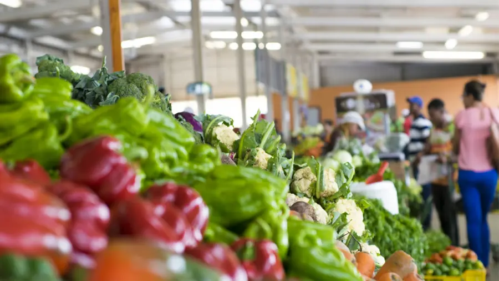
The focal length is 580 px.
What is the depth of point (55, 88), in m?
1.510
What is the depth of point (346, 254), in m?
1.976
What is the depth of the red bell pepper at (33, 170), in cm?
107.9
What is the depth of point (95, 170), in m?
1.138
